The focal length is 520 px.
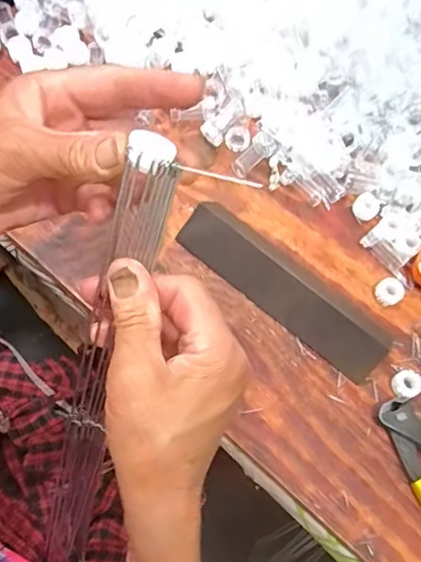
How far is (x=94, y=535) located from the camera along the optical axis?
483 mm

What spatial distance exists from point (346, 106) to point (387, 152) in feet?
0.184

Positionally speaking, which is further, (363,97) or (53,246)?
(363,97)

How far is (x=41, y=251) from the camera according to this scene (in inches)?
17.69

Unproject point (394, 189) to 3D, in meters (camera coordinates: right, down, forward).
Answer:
(0.162, -0.077, 0.496)

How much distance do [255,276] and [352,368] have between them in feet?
0.357

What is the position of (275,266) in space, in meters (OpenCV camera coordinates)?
(0.052, -0.010, 0.439)

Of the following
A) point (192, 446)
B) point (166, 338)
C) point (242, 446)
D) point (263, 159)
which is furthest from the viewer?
point (263, 159)

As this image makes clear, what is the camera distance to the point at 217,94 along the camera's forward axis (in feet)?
1.722

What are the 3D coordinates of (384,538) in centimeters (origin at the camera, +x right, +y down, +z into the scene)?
(13.0, 19.1, 37.2)

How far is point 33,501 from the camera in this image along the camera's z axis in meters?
0.474

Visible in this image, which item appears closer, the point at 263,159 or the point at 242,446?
the point at 242,446

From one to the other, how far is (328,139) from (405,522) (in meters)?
0.339

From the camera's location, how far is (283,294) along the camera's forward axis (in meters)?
0.438

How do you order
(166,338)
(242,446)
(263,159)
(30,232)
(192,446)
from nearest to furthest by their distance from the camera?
(192,446) → (166,338) → (242,446) → (30,232) → (263,159)

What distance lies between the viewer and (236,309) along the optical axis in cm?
44.2

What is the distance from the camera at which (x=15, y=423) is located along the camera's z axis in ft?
1.596

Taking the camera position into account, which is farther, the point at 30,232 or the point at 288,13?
the point at 288,13

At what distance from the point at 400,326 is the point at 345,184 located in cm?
13.9

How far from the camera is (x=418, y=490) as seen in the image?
389mm

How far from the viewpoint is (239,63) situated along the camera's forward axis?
0.537 m

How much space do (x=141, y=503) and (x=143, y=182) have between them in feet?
0.490

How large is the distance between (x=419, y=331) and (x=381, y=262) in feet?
0.225
